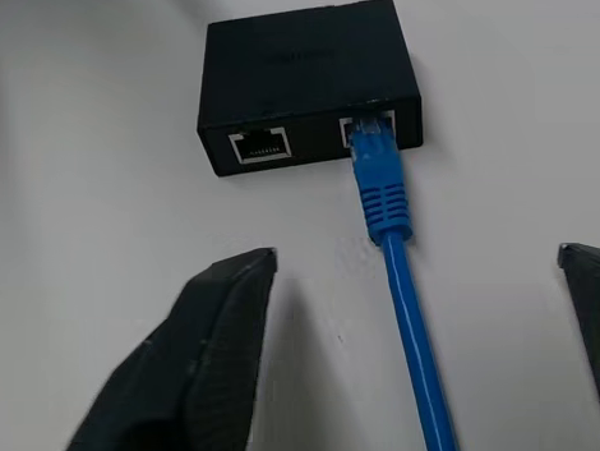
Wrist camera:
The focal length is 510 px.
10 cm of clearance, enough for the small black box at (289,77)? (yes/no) Yes.
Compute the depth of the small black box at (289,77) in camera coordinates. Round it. 13 cm.
